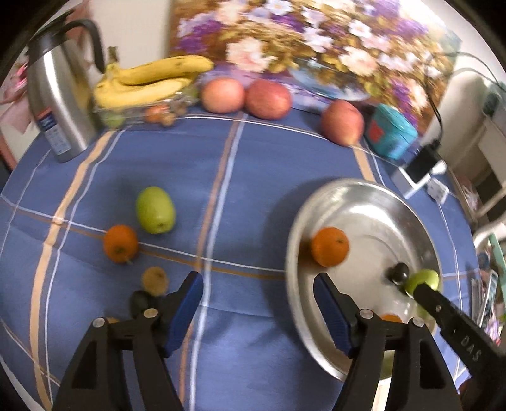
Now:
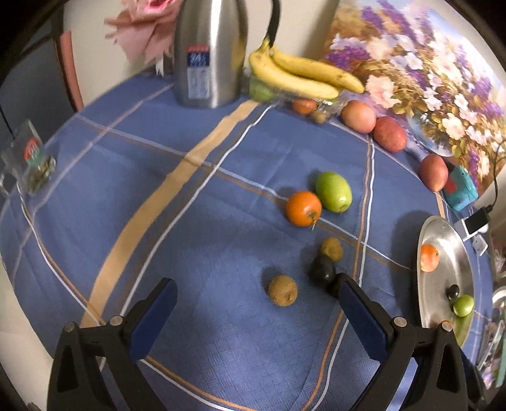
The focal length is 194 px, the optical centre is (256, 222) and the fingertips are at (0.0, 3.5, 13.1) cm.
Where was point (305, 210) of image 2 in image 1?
[110, 248]
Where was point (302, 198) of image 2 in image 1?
[108, 235]
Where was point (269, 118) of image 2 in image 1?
[120, 144]
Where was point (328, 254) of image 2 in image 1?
[144, 289]
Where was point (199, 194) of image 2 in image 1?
[60, 253]
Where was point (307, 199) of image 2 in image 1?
[111, 236]
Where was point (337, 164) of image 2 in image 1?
[180, 166]
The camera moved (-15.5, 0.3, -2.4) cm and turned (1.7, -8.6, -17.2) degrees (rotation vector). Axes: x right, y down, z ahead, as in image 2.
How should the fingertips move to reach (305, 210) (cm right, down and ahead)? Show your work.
Same point in image 1: (110, 248)
Lens distortion: too large to triangulate
Estimated depth ≈ 17.9 cm
Right of the camera = (x − centre x) × depth / focal length = (305 − 256) × 17.9 / 194 = 4.5 cm
Down from the camera = (y − centre y) × depth / focal length = (210 − 222) × 17.9 / 194 = -1.1 cm
From the fingertips = (right, down, depth) − fingertips = (4.5, -1.1, 17.9) − (0.0, 3.5, 13.1) = (4.5, -4.6, 4.8) cm
Between the fingers? no
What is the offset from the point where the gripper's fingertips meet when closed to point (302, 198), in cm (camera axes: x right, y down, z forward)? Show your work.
Same point in image 1: (108, 235)
Lens distortion: too large to triangulate
Estimated depth ≈ 18.1 cm
Right of the camera = (x − centre x) × depth / focal length = (302 − 256) × 18.1 / 194 = 4.3 cm
Down from the camera = (y − centre y) × depth / focal length = (198 − 222) × 18.1 / 194 = -2.2 cm
From the fingertips = (right, down, depth) − fingertips = (4.3, -2.2, 18.1) − (0.0, 3.5, 13.1) = (4.3, -5.7, 5.0) cm
Between the fingers? no
